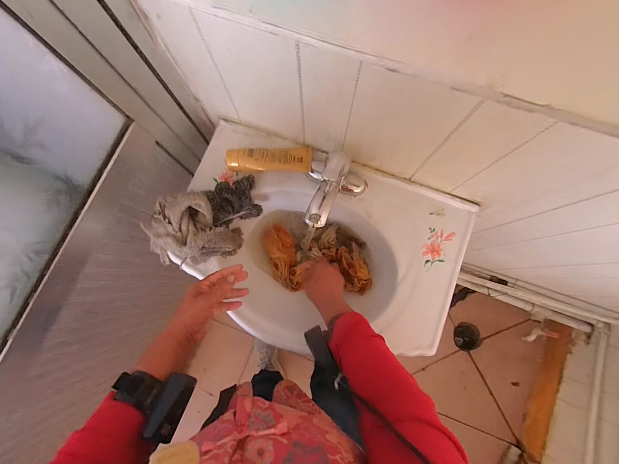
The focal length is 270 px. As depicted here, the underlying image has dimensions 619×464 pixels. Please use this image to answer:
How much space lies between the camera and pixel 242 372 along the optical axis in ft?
4.043

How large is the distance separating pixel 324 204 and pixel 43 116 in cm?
42.6

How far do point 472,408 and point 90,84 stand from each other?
1670mm

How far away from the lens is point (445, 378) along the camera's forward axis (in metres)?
1.260

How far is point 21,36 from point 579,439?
168.5 cm

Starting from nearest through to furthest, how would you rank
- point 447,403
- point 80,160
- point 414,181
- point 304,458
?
point 304,458 → point 80,160 → point 414,181 → point 447,403

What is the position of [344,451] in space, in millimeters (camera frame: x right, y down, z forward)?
(33, 208, 257)

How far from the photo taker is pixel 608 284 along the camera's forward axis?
33.89 inches

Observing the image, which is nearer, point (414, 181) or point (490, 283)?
point (414, 181)

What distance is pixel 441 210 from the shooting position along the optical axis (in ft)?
1.882

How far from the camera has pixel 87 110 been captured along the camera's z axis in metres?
0.401

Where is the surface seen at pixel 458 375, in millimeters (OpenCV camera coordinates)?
(690, 663, 1253)

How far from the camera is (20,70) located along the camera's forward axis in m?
0.314

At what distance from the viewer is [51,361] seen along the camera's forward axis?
1.659 ft

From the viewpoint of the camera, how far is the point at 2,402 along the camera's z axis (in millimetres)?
434

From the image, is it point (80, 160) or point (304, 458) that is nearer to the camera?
point (304, 458)

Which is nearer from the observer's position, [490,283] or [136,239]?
[136,239]

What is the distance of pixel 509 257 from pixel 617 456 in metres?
0.666

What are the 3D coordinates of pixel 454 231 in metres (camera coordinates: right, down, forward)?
(0.301, -0.001, 0.565)

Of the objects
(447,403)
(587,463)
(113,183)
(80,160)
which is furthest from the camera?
(447,403)

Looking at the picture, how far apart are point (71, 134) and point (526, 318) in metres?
1.678

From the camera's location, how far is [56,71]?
13.63 inches

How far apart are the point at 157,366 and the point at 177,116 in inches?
18.43
